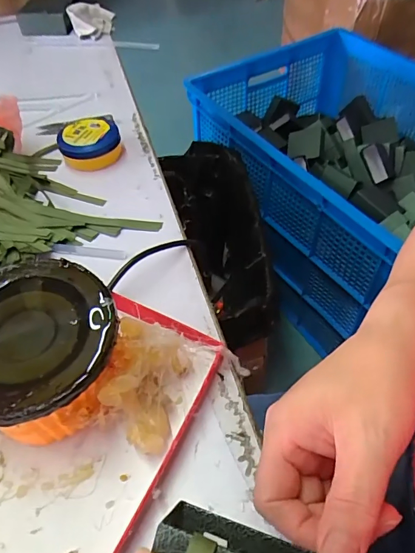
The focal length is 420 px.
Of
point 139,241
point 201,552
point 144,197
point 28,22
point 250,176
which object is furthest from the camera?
point 250,176

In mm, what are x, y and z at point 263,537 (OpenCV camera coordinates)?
(26, 119, 191)

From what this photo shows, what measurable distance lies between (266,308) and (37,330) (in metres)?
0.514

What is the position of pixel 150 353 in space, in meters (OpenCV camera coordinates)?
(-0.039, 0.052, 0.284)

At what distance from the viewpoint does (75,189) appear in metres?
0.482

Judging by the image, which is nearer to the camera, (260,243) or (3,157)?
(3,157)

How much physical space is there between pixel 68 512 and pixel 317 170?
3.301ft

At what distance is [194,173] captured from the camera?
3.374ft

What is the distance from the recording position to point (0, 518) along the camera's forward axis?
261mm

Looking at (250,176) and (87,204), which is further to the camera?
(250,176)

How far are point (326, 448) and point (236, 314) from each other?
0.517 meters

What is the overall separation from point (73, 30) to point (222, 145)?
40.7cm

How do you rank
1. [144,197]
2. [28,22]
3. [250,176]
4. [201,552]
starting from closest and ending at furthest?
1. [201,552]
2. [144,197]
3. [28,22]
4. [250,176]

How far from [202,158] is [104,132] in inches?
21.48

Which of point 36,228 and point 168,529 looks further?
point 36,228

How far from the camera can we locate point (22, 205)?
438mm

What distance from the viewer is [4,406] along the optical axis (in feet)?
0.763

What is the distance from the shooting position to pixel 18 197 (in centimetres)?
44.5

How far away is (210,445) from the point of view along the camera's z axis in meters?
0.295

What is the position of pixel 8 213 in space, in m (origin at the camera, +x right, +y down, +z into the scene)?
(-0.208, -0.065, 0.436)

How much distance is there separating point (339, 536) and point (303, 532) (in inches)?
0.79

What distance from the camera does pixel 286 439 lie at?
205mm

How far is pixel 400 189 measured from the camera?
3.288 ft
